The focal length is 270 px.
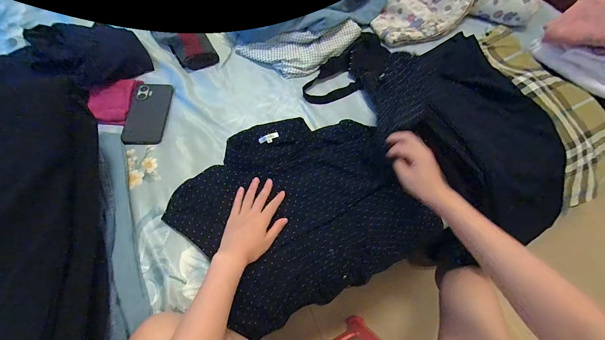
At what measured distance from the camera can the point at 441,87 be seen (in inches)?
21.71

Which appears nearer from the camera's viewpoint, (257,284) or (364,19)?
(257,284)

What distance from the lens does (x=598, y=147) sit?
23.43 inches

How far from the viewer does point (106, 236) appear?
0.404 meters

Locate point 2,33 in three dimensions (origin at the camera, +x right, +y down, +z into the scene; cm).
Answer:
(-75.1, -34.1, 67.7)

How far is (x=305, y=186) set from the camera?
518 millimetres

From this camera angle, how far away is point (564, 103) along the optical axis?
603mm

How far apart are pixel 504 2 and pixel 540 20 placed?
0.140 m

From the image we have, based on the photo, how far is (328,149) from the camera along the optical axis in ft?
1.813

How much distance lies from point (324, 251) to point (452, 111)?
36.3cm

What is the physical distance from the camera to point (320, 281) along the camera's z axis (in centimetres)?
48.4

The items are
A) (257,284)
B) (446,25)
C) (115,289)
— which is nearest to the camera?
(115,289)

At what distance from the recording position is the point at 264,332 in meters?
0.493

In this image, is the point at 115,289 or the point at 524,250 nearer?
the point at 524,250

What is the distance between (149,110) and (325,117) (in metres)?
0.393

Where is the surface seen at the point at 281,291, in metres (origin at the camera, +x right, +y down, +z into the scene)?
(-0.036, 0.207, 0.462)

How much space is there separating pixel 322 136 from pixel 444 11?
0.565 m

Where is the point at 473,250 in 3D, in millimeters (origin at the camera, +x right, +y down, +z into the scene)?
(238, 112, 378)

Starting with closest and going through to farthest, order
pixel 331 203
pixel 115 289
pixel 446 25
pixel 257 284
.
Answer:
1. pixel 115 289
2. pixel 257 284
3. pixel 331 203
4. pixel 446 25

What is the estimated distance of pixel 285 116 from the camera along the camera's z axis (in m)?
0.611

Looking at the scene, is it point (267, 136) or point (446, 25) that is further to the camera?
point (446, 25)

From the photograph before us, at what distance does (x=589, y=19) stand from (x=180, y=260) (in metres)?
0.972

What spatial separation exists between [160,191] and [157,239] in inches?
3.67
